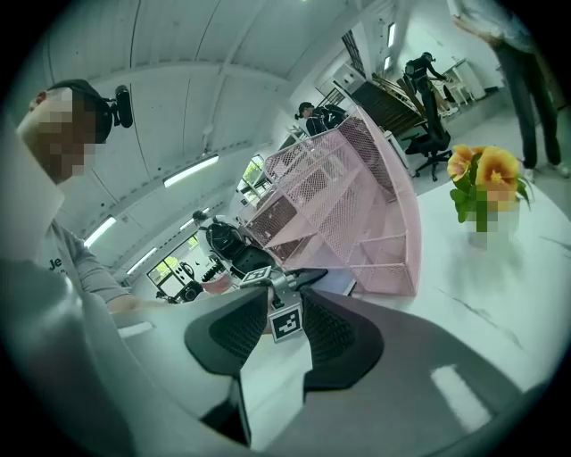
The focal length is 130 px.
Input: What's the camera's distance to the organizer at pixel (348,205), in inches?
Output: About 9.7 in from the camera.
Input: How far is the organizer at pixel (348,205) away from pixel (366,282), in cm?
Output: Around 14.6 cm, point to point.
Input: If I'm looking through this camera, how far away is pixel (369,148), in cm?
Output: 31.0 cm, roughly.
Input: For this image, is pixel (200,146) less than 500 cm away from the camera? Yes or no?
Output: Yes
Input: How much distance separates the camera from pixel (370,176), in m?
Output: It's about 0.347 m away.
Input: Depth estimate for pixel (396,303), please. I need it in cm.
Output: Looks like 15.7 cm.
